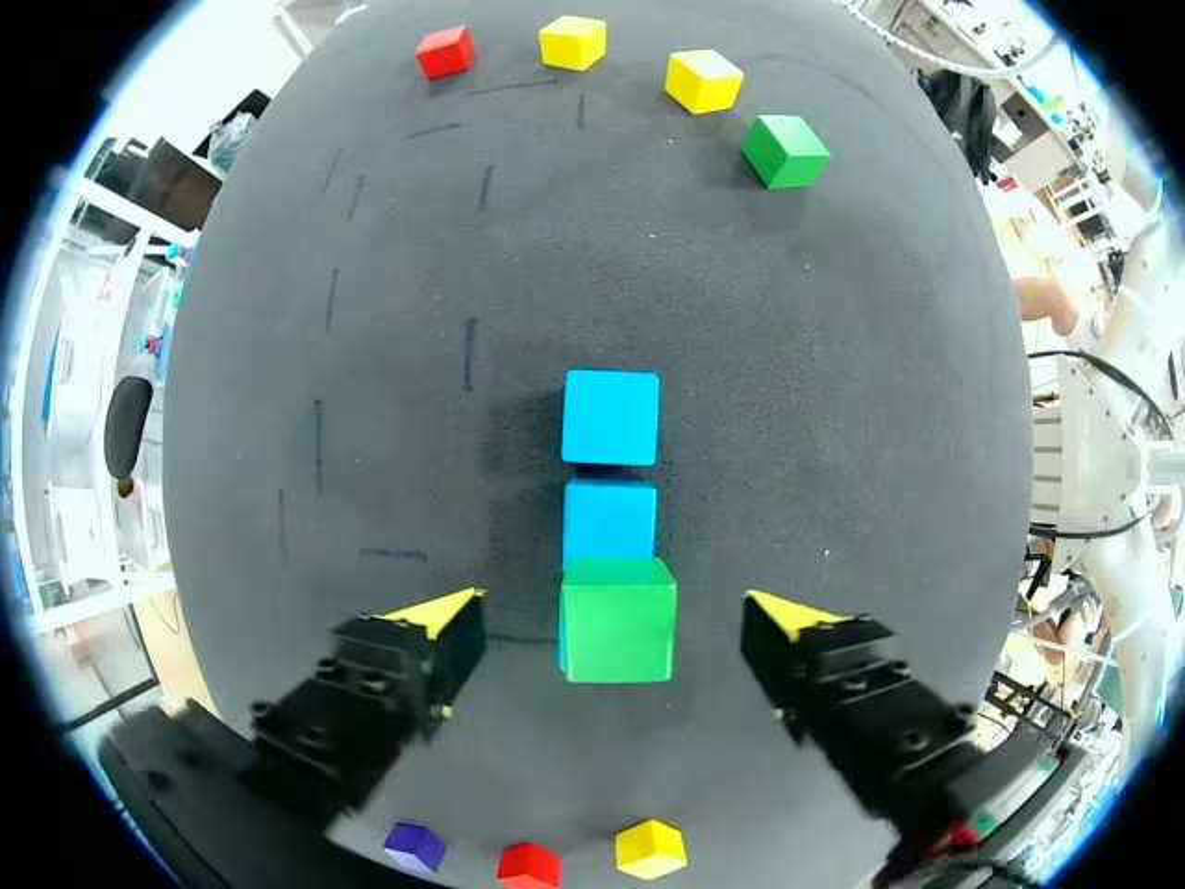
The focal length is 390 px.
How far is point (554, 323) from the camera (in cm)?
15.3
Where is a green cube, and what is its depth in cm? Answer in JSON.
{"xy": [615, 601], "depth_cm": 9.6}
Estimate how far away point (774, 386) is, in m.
0.155
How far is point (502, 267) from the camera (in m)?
0.153
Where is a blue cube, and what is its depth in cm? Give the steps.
Pixel: (611, 406)
Endpoints: (608, 464), (613, 370)
Apparent span = sqrt((613 - 608)^2 + (464 - 370)^2) = 94 px
Physical span: about 3.0 cm
Depth = focal length * physical span / apparent span = 390 * 3.0 / 94 = 12.4 cm
